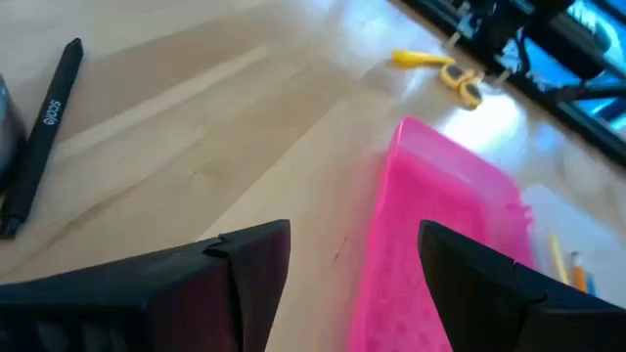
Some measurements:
Q1. How would you describe where the black pen located at (39, 136) is, relative to the fingers, on all three gripper axes?
A: 15.8 cm right, 2.0 cm up and 6.8 cm forward B: 15.8 cm left, 2.0 cm up and 6.8 cm forward
A1. B

Q2. I need the distance from the fingertips to the pink lid located at (435, 191).
A: 38.6 cm B: 74.0 cm C: 20.2 cm
A2. C

